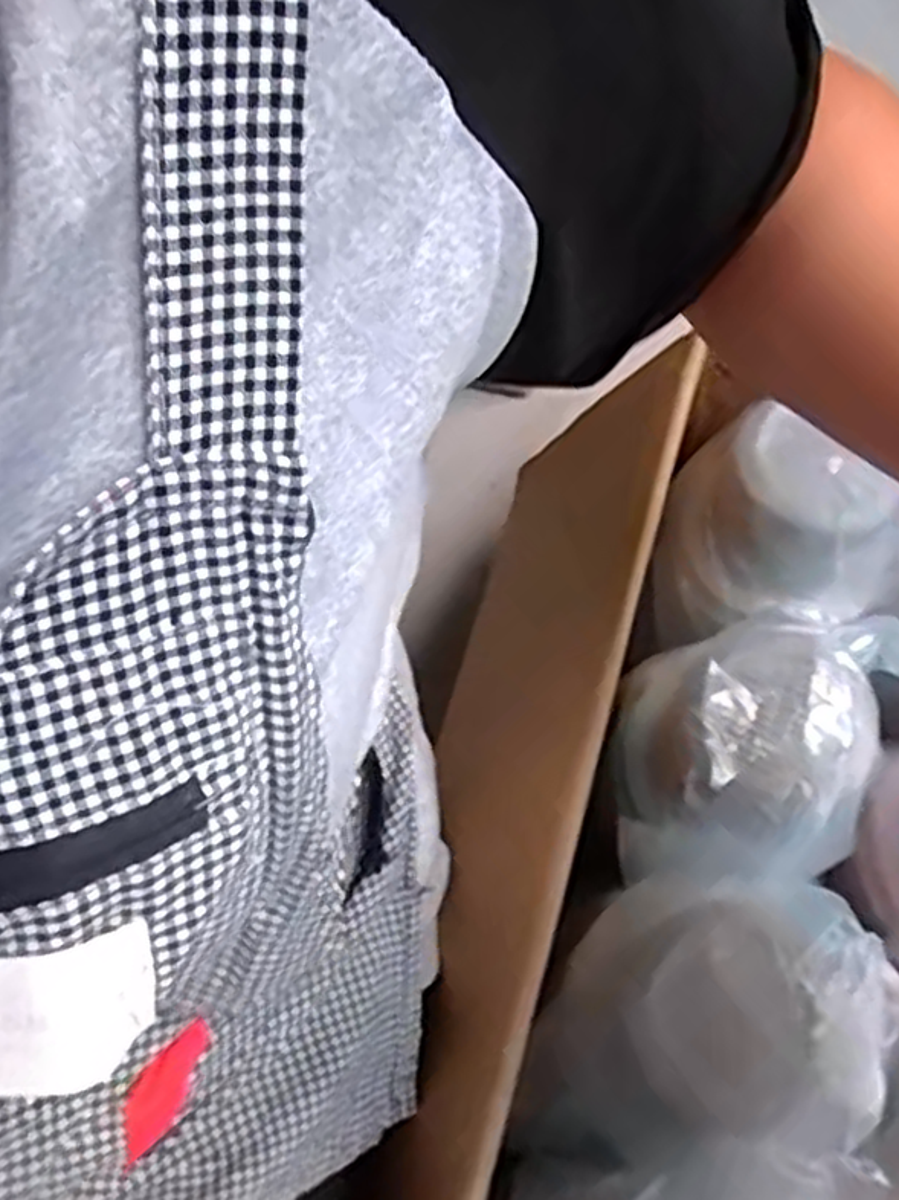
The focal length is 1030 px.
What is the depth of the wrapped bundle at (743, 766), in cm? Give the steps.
Edges: (609, 749), (880, 749)
True size ≈ 13.6 cm
Size in the image = 880 - 609 = 271 px
Depth = focal length · true size / size in the image = 1030 · 13.6 / 271 = 51.7 cm
